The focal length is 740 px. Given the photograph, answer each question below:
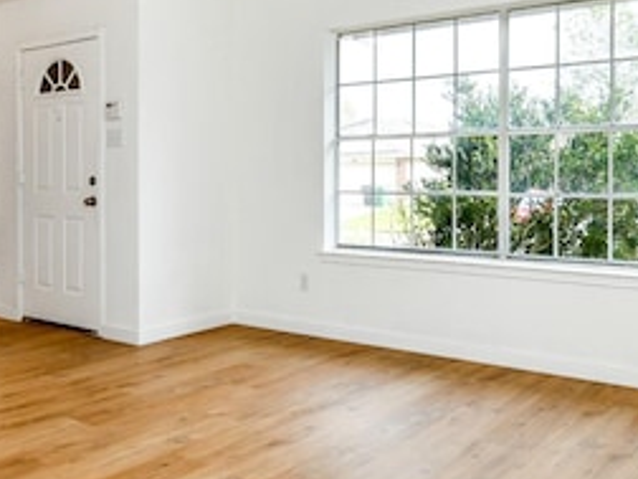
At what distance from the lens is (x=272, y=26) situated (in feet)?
17.8

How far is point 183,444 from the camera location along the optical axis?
3.19 metres

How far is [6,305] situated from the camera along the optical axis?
6.02 m

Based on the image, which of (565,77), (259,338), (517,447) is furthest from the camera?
(259,338)

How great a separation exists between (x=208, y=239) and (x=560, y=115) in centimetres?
268

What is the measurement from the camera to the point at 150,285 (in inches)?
201

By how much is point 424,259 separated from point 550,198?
882mm

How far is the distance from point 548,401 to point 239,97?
10.5ft

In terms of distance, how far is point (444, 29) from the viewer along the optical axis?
15.8 feet

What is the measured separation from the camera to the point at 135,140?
4997 millimetres

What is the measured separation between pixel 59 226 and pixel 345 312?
2273 mm

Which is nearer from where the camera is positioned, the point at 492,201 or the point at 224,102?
the point at 492,201

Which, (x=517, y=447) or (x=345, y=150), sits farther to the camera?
(x=345, y=150)

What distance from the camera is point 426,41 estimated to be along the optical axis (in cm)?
489

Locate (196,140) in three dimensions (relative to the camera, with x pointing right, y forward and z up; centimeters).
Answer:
(-91, 544, 75)

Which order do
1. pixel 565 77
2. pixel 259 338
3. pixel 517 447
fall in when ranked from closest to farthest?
1. pixel 517 447
2. pixel 565 77
3. pixel 259 338

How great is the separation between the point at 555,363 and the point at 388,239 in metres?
1.42

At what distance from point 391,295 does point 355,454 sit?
1.97m

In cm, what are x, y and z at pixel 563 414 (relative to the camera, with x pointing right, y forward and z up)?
(117, 361, -83)

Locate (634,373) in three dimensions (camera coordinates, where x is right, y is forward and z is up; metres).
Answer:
(1.69, 4.03, -0.71)

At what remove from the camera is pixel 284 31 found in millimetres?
5378

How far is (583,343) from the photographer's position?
4.19 m

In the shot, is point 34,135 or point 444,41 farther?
point 34,135
